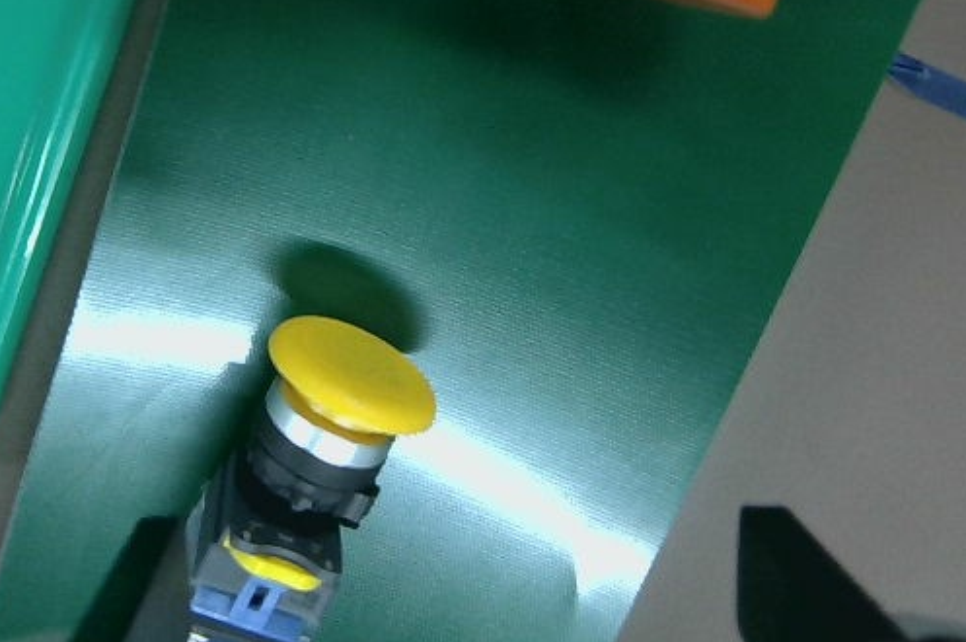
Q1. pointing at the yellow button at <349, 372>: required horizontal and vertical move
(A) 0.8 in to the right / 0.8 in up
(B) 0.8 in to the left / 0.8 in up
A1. B

